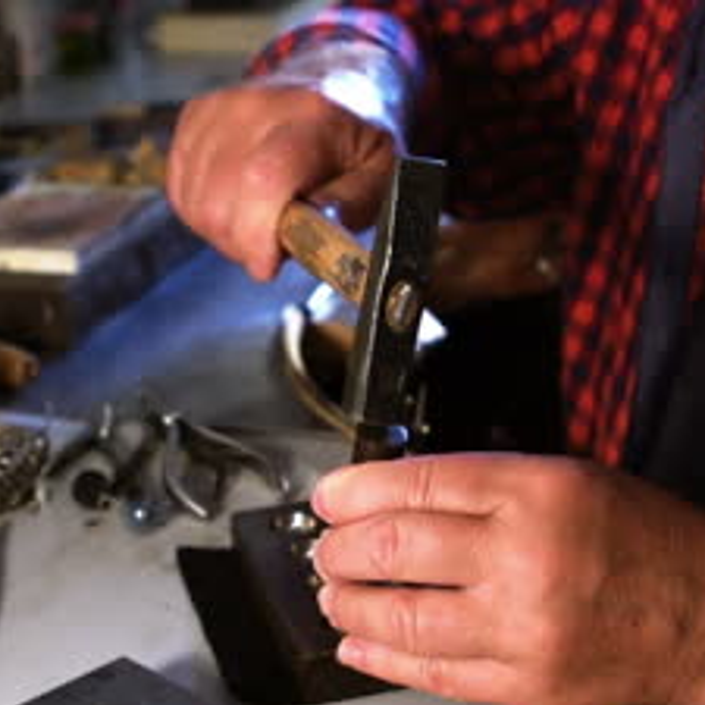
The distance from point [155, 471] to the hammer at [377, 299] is 25.1 cm.
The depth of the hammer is 80.0 cm.
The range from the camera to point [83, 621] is 89.1 cm.
